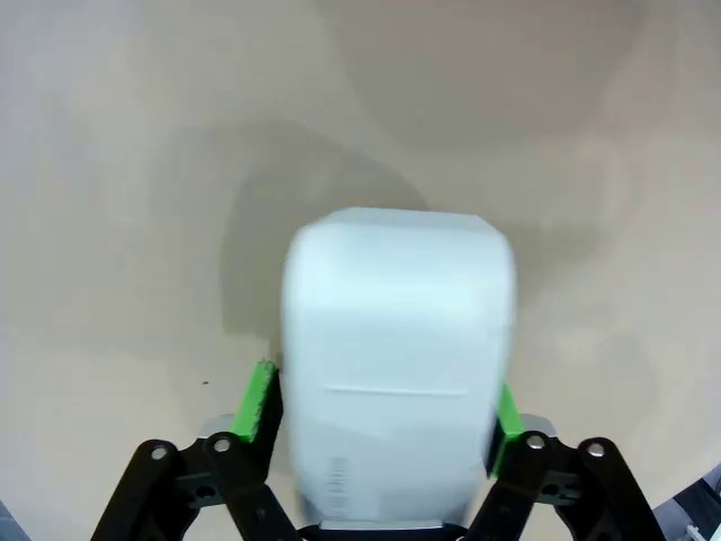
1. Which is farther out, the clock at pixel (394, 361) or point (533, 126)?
point (533, 126)
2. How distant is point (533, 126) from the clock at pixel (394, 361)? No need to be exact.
112mm
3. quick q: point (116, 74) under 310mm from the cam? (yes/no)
yes
